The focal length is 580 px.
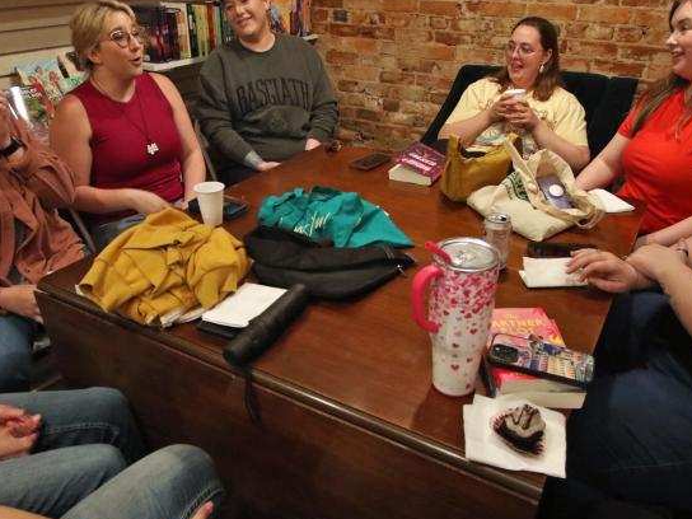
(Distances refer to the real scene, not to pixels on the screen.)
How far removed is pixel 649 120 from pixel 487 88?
79cm

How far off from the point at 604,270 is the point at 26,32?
2.54 meters

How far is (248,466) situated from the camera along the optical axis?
3.91 ft

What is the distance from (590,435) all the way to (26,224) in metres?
1.73

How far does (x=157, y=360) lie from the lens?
4.00 ft

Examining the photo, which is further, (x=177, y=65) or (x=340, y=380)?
(x=177, y=65)

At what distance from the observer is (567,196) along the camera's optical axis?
1.72 metres

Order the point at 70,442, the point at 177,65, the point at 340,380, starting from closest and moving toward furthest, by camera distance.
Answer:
the point at 340,380 < the point at 70,442 < the point at 177,65

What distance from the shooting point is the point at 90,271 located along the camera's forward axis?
1226 millimetres

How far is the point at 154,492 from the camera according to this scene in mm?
1085

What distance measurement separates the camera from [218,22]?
10.5ft

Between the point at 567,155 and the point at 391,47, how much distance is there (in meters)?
1.62

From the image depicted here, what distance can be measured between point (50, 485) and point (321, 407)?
0.59 m

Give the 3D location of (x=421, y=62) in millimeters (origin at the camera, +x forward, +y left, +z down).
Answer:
(3551, -462, -1196)

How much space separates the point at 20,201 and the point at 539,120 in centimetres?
200

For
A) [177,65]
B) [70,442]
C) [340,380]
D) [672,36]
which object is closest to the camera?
[340,380]

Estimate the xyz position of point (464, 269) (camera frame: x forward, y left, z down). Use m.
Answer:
(0.89, -0.18, 0.02)

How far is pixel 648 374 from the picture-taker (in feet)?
4.39

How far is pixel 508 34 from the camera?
3.21m

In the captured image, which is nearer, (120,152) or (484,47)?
(120,152)

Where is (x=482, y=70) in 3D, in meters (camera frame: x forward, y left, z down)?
(3.00, -0.70, -0.97)

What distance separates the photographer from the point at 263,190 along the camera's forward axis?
190 centimetres

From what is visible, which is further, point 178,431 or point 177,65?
point 177,65
